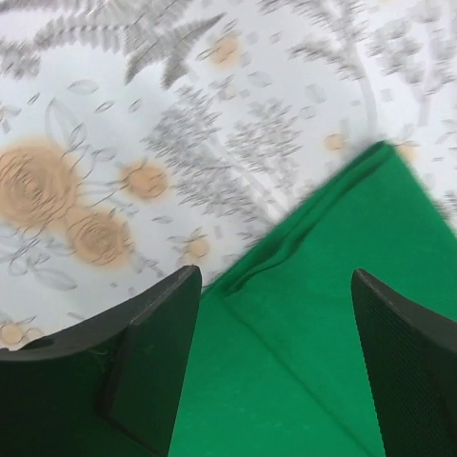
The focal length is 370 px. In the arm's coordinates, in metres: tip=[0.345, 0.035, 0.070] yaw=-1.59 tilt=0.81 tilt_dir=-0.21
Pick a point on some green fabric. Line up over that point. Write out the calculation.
Green fabric: pixel (276, 385)
Going straight down, the gripper lands at: (251, 254)
Error right in the image ~ 0.015 m
Error up in the image ~ -0.079 m
Image right, in the arm's axes = (cos(yaw), sin(yaw)) = (cos(-1.59), sin(-1.59)) = (-0.019, -1.000)
Image up, in the arm's axes = (-sin(yaw), cos(yaw)) = (1.000, -0.019)
Move = error right * image right + error up * image up = 0.015 * (-0.019, -1.000) + (-0.079) * (1.000, -0.019) = (-0.079, -0.013) m
New position = tip + move = (0.345, 0.035) + (-0.079, -0.013) = (0.266, 0.022) m
Length of the move = sqrt((-0.079)**2 + (-0.013)**2) = 0.080 m
Lined up to begin with (within 0.02 m)? 0.080 >= 0.02, so no
